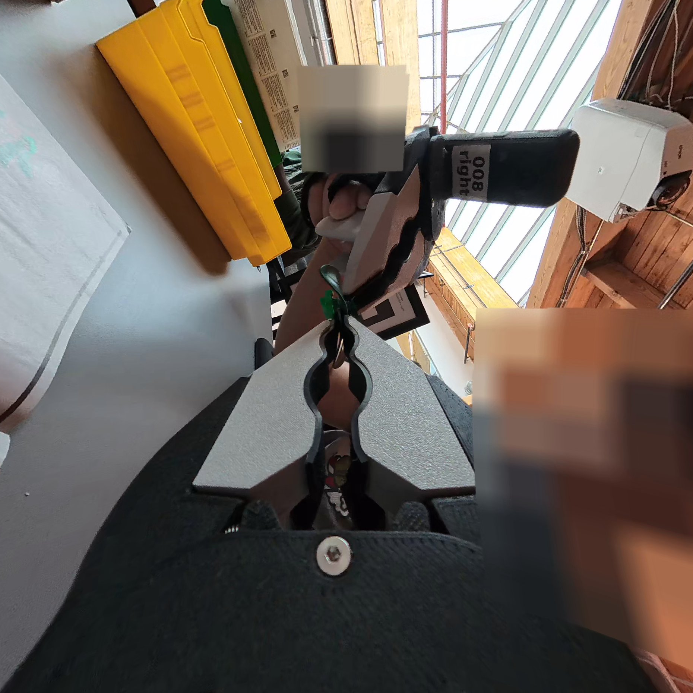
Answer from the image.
quick check: pixel column 640, row 272 or pixel column 24, row 369 closer to cam? Pixel column 24, row 369
Say how far pixel column 410, row 8 is from pixel column 263, row 506. Report lengths in metres. No need to be exact. 7.0 metres
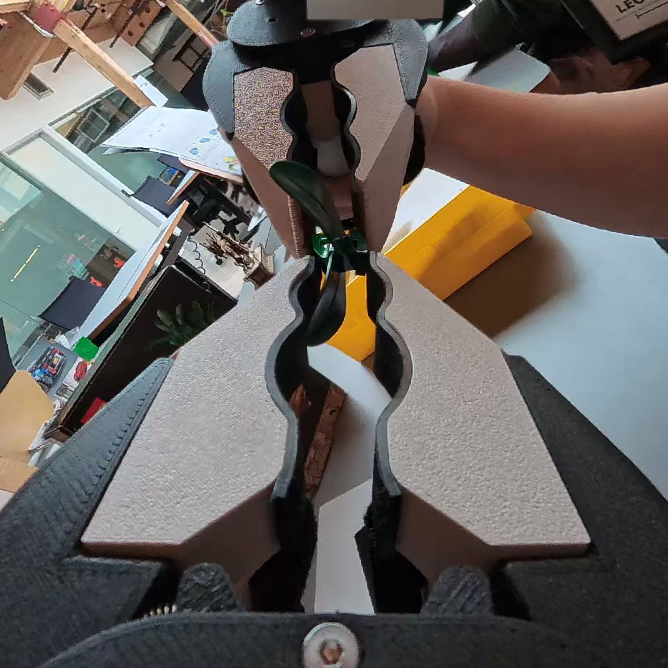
quick check: pixel column 166, row 197 or pixel column 18, row 575 closer to cam? Pixel column 18, row 575
Say how far pixel column 170, row 456 is from pixel column 404, row 212. Report lengths in metres. No need to be exact. 0.6 metres
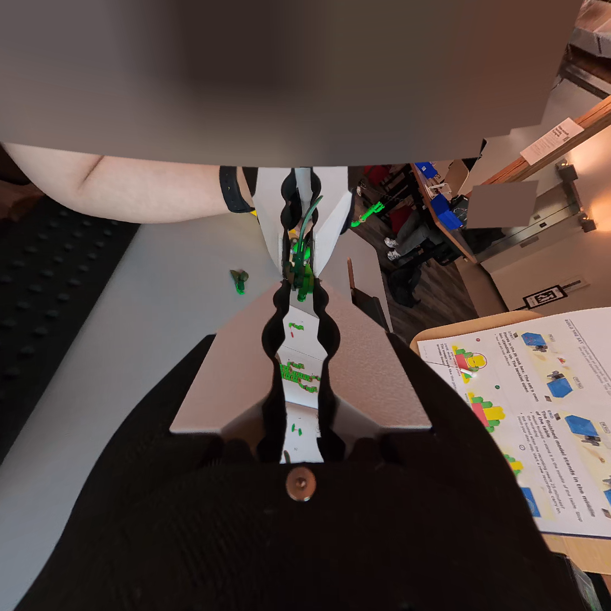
quick check: pixel column 127, row 180 or pixel column 357, row 394 closer to cam? Pixel column 357, row 394
Say how far pixel column 357, row 394 is from pixel column 417, row 190. Report lengths in metres. No need to be exact. 3.1 metres
